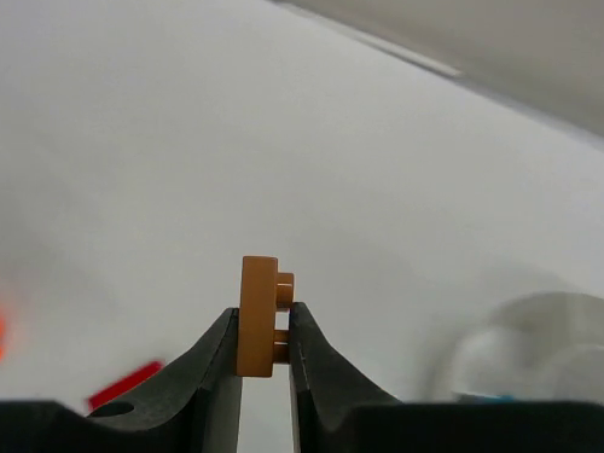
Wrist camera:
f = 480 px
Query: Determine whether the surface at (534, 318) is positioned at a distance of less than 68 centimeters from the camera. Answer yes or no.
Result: Yes.
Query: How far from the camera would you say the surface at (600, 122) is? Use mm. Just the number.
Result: 491
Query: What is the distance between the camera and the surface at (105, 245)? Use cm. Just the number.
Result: 44.5
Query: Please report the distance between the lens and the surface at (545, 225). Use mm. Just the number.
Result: 434
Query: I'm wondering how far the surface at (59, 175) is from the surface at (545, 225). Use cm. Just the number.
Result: 47.6
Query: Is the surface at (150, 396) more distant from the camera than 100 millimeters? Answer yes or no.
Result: No.
